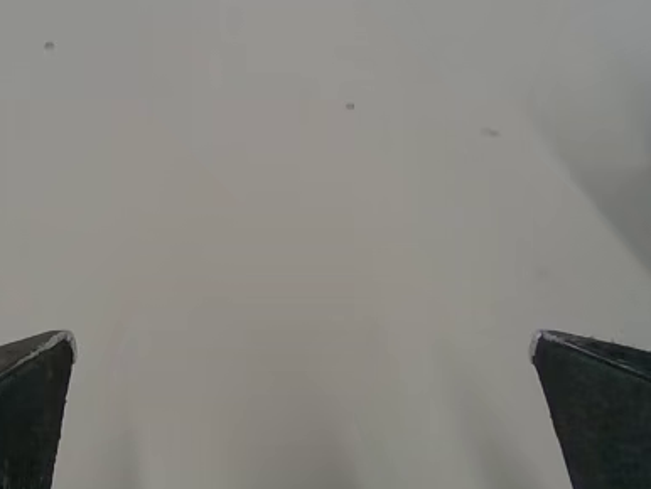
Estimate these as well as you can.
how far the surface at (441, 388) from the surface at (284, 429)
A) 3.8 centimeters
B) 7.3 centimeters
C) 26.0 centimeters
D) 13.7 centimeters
A) 3.8 centimeters
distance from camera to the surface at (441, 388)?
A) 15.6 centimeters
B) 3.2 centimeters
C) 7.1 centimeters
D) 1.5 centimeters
A) 15.6 centimeters
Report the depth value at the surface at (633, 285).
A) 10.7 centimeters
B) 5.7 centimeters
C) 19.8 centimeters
C) 19.8 centimeters
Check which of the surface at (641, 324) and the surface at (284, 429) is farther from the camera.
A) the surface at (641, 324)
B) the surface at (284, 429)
A) the surface at (641, 324)
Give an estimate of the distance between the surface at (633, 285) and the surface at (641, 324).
1.5 centimeters
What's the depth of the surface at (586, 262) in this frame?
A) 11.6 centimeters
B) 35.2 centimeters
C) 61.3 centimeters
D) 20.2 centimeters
D) 20.2 centimeters
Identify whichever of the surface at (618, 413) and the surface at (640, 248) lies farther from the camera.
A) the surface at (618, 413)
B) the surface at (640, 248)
B) the surface at (640, 248)
